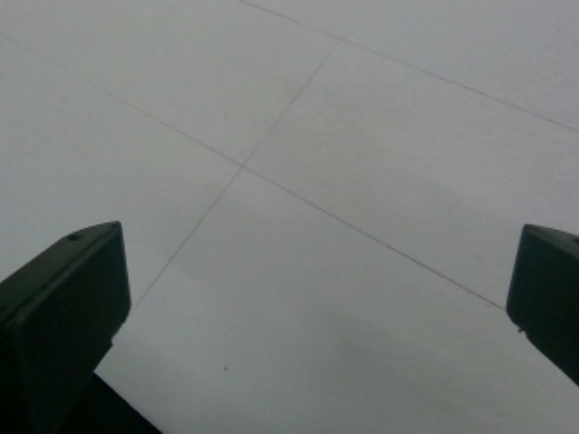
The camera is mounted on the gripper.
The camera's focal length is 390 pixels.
The point at (131, 223) or the point at (42, 113), which one's closer? Format: JSON
Answer: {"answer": "point at (131, 223)"}
What is the distance between the camera and the point at (109, 161), in mm? Format: JSON
Answer: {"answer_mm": 198}
What distance is the point at (541, 259) from the camera at, in mm? Format: JSON
Answer: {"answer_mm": 86}
Guess how far the point at (342, 160) is from the lens. Measure in mm. Format: JSON
Answer: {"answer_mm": 187}
